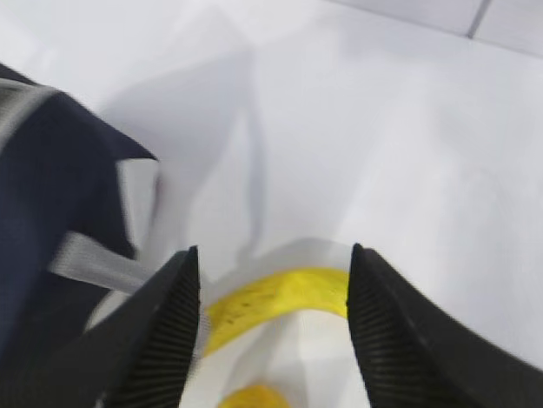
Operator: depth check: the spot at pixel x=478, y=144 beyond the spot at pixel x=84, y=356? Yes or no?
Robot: yes
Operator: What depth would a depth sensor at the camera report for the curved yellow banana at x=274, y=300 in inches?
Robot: 13.9 inches
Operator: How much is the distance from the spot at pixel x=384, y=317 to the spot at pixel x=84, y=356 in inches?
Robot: 2.3 inches
